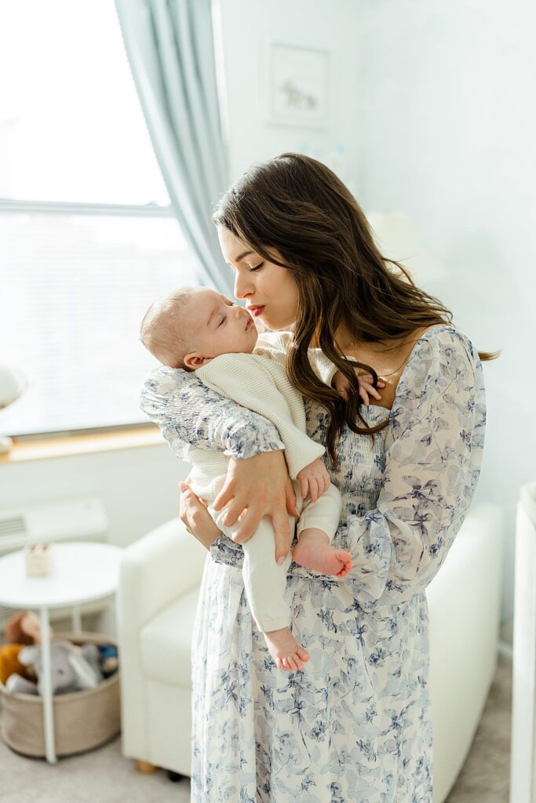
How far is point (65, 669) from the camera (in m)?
2.186
